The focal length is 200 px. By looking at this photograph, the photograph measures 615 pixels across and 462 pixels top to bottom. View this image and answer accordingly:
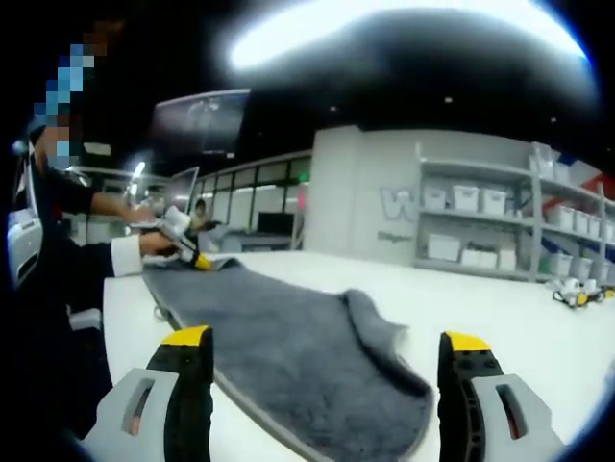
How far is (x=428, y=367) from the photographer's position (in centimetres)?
18.6

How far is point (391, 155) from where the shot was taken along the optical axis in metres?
2.688

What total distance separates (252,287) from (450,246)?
223.5 cm

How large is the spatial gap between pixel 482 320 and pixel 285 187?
4204 millimetres

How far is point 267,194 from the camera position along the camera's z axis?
4.413 meters

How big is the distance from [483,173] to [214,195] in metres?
6.256

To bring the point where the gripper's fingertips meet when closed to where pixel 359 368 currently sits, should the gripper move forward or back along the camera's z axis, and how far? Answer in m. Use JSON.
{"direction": "forward", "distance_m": 0.066}

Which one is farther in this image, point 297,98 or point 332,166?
point 332,166

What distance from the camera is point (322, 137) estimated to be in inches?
120.30

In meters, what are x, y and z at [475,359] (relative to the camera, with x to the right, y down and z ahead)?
(0.073, 0.056, 0.063)

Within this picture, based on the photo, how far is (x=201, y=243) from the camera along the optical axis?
8.564 feet

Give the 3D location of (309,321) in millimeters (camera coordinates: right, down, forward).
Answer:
(-16, 131, 309)

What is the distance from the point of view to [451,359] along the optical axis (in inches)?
2.79

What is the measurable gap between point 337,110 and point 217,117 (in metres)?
2.225

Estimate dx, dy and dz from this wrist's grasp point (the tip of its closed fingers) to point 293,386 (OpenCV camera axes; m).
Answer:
(-0.036, 0.083, 0.029)

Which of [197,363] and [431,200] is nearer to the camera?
[197,363]

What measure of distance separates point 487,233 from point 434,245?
0.896 metres

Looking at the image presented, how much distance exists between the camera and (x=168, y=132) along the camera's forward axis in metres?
0.682

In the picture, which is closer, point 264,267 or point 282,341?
point 282,341

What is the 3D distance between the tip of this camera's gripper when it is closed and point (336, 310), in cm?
25.3

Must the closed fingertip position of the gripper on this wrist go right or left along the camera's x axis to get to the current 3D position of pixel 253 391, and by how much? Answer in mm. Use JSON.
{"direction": "left", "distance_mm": 71}

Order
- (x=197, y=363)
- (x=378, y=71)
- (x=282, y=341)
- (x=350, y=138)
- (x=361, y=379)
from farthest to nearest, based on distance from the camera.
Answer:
(x=350, y=138) > (x=378, y=71) > (x=282, y=341) > (x=361, y=379) > (x=197, y=363)

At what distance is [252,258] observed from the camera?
2.804 feet

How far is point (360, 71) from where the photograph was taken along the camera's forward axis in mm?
1712

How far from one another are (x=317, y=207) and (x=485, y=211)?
7.581ft

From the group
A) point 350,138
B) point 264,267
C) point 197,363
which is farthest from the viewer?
point 350,138

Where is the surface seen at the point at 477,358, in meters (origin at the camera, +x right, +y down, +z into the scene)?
(0.075, 0.056, 0.063)
